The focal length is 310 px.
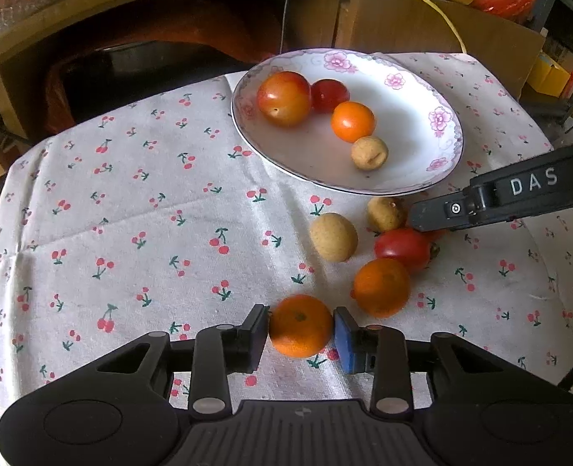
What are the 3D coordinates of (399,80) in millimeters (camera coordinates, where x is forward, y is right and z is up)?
(252, 103, 143)

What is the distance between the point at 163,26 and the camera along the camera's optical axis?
282 millimetres

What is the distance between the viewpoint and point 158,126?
0.243 m

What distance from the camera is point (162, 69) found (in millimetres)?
341

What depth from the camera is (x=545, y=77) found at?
2.030ft

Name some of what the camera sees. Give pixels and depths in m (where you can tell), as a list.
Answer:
- small orange [301, 326]: 0.134 m
- flowered plate [408, 156]: 0.221 m
- red fruit [403, 247]: 0.170 m
- cherry-print cloth [136, 210]: 0.198 m
- yellow cable [440, 11]

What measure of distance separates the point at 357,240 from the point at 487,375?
11.9cm

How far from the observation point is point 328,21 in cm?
34.1

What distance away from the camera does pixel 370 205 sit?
7.33 inches

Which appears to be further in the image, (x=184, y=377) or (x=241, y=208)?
(x=241, y=208)

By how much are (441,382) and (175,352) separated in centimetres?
8.0

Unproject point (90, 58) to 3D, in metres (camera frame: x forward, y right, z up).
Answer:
(0.275, -0.237, 0.210)

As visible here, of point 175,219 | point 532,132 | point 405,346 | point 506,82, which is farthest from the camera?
point 506,82

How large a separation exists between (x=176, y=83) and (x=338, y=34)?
8.33 inches

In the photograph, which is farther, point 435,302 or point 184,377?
point 435,302

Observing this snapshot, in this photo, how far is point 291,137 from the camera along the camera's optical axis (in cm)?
22.4

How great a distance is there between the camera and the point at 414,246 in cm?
16.8

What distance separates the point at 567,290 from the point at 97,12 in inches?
19.45
